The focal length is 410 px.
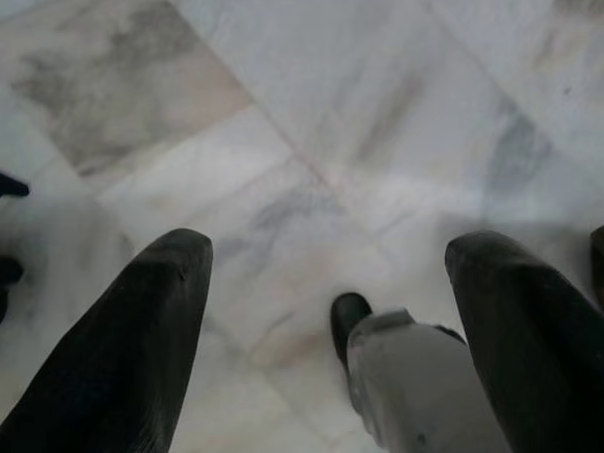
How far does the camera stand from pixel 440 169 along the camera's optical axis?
2.146 feet

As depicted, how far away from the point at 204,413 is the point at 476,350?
0.648 metres

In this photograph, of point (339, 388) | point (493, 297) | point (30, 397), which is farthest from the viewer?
point (339, 388)

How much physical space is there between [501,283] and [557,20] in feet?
2.584

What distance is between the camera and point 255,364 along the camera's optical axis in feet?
2.116

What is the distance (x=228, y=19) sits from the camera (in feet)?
2.236

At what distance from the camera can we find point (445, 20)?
67.0 cm

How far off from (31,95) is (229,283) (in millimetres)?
468

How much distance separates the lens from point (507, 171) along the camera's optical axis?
0.652m

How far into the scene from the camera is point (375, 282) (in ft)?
2.117

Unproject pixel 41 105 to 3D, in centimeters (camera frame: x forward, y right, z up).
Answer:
(68.9, -44.2, 20.5)

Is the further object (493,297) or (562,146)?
(562,146)

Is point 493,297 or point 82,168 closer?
point 493,297

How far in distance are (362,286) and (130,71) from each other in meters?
0.524

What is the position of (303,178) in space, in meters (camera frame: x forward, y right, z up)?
(0.659, 0.002, 0.077)

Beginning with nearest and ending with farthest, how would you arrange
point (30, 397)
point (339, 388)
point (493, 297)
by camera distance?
point (30, 397) < point (493, 297) < point (339, 388)

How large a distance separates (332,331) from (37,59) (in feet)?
2.218

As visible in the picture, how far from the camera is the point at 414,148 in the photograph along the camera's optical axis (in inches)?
25.87

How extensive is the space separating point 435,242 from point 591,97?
349 mm

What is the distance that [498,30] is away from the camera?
0.667 meters

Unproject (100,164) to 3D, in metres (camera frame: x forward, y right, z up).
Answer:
(0.676, -0.334, 0.102)

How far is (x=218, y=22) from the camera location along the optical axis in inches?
26.84
